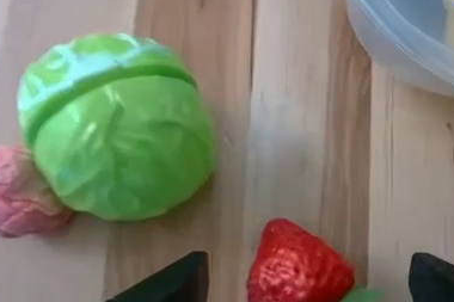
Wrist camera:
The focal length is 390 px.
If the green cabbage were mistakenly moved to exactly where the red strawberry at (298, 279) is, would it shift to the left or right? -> right
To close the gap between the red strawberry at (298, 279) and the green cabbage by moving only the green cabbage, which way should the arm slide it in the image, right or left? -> right
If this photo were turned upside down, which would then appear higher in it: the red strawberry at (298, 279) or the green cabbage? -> the red strawberry
